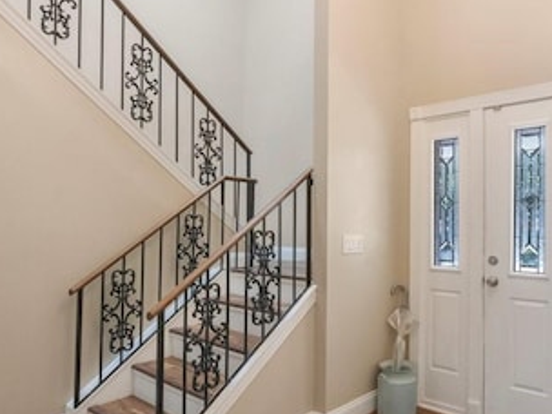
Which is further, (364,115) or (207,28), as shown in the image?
(207,28)

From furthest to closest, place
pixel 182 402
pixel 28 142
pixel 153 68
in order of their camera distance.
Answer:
1. pixel 153 68
2. pixel 28 142
3. pixel 182 402

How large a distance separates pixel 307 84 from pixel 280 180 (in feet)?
3.21

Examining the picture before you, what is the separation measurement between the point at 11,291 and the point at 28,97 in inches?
46.2

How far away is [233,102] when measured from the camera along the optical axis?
16.5ft

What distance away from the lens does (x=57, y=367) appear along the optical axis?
311 cm

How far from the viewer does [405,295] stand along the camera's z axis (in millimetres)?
3381

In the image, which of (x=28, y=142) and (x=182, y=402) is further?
(x=28, y=142)

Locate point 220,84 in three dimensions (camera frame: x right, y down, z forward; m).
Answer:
(-0.52, -1.25, 4.93)

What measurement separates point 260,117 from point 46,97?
2.22 m

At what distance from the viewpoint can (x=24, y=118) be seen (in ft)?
10.0

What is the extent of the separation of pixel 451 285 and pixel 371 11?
2054mm

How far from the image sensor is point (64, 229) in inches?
125

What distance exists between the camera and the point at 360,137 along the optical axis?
3210 millimetres

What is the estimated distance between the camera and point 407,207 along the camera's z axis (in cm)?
344

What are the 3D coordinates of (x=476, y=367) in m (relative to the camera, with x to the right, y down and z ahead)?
(1.38, 1.09, 2.95)

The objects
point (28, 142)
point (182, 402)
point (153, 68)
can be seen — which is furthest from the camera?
point (153, 68)

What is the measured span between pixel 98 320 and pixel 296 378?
1422 millimetres

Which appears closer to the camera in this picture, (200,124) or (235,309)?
(235,309)

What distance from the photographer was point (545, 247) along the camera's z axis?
8.76 feet

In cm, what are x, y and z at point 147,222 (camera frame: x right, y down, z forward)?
(-91, 12, 360)

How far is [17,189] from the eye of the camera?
9.90 feet

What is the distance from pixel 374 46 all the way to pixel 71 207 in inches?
92.6
